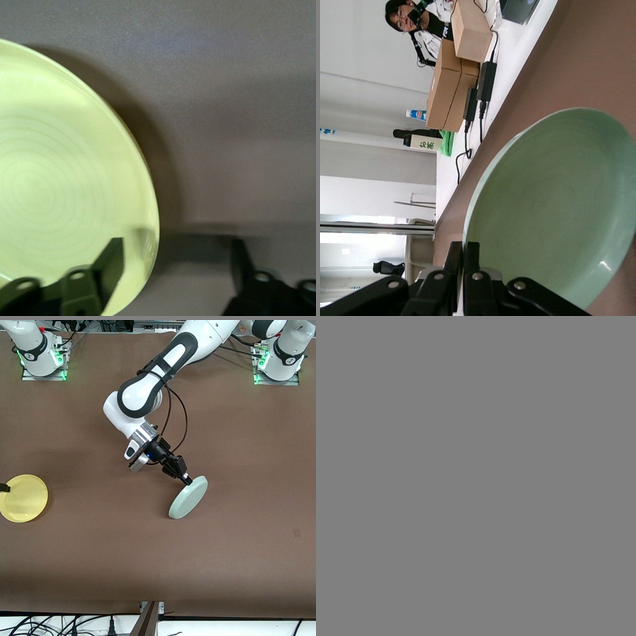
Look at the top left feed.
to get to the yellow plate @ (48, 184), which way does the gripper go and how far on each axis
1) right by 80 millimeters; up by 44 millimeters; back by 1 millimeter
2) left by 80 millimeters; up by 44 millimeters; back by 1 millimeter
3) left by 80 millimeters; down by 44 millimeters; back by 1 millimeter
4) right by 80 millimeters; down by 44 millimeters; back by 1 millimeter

2

